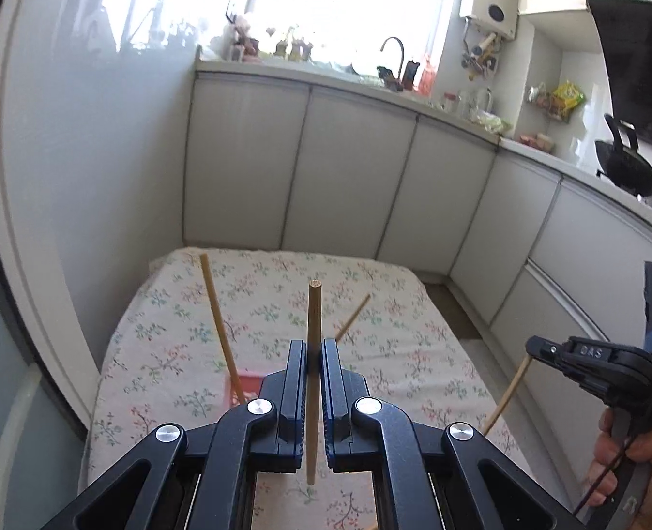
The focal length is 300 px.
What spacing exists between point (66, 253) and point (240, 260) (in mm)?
368

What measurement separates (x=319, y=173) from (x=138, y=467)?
1.073 m

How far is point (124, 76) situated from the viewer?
394 mm

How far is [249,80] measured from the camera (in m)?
0.840

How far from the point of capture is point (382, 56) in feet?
3.826

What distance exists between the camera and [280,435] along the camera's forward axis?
0.237 ft

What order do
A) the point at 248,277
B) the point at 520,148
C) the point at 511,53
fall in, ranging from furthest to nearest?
1. the point at 511,53
2. the point at 520,148
3. the point at 248,277

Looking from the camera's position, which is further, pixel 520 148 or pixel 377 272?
pixel 520 148

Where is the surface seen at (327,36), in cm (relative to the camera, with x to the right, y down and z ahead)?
(2.1, -122.1, 124.9)

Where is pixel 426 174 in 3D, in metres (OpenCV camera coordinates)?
(0.402, -0.360, 1.105)

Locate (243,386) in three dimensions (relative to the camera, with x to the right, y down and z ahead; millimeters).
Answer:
(-84, 125, 282)

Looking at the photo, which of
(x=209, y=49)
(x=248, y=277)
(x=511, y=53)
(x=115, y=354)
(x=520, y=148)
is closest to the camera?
(x=115, y=354)

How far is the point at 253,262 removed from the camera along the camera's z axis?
25.03 inches

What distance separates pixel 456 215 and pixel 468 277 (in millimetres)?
283

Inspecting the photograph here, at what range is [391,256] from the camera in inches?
50.52

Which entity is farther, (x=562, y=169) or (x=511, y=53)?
(x=511, y=53)

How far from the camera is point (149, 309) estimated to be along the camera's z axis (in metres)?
0.423

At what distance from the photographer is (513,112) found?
124.0 centimetres

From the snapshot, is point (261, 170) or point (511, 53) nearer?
point (261, 170)

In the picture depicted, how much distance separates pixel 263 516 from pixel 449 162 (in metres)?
1.232

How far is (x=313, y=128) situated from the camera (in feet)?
3.153

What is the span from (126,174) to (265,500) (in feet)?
2.174

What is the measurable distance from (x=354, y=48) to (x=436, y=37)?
1.719ft
